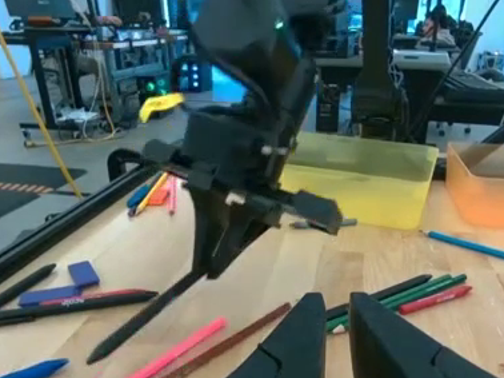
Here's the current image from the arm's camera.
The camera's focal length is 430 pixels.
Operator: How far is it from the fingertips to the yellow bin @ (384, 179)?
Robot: 44.9 cm
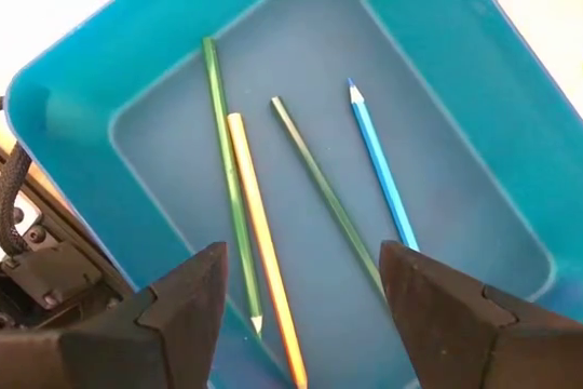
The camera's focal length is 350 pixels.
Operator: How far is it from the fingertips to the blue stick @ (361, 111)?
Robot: 12.0 cm
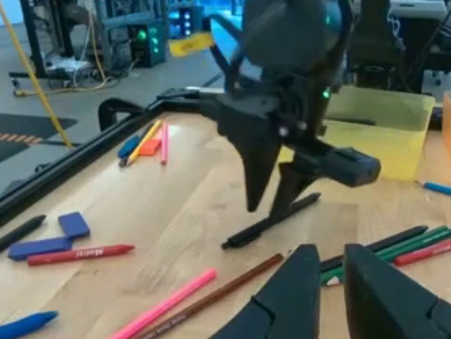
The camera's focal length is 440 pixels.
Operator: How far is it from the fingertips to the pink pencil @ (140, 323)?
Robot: 24.7 cm
